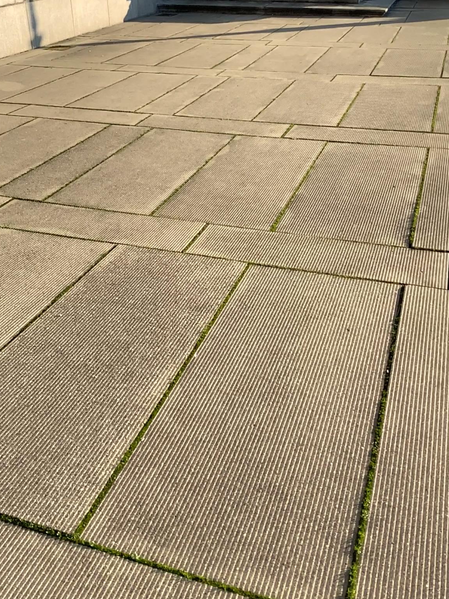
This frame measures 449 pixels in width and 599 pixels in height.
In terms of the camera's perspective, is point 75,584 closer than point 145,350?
Yes

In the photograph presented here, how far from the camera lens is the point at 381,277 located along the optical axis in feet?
9.65

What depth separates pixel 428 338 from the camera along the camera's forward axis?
249cm

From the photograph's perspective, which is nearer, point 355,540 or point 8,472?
point 355,540

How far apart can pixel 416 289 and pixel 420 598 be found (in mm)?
1540

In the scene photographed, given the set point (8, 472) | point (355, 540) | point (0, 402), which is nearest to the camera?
point (355, 540)

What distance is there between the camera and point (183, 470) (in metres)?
1.94

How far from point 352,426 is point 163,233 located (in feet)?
5.56

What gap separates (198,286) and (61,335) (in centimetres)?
68

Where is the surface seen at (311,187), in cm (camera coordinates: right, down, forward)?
(56, -72, 394)

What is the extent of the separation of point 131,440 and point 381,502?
4.98ft

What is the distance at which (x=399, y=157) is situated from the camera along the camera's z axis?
14.2ft

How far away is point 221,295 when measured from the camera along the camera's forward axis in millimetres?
2828

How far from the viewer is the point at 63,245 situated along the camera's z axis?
130 inches

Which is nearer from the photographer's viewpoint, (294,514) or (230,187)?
(294,514)

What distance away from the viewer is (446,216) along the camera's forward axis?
3.48m

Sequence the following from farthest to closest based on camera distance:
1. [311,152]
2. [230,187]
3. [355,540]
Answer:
1. [311,152]
2. [230,187]
3. [355,540]

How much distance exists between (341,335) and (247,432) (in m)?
0.68

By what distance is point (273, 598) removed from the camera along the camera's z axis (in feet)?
4.69

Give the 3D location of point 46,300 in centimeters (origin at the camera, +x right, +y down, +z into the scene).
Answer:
(-81, 1, 281)

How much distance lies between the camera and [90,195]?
12.7 feet

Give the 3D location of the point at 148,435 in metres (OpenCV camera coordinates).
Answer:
(-0.25, 0.45, 2.08)

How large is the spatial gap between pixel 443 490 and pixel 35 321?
1.74 meters
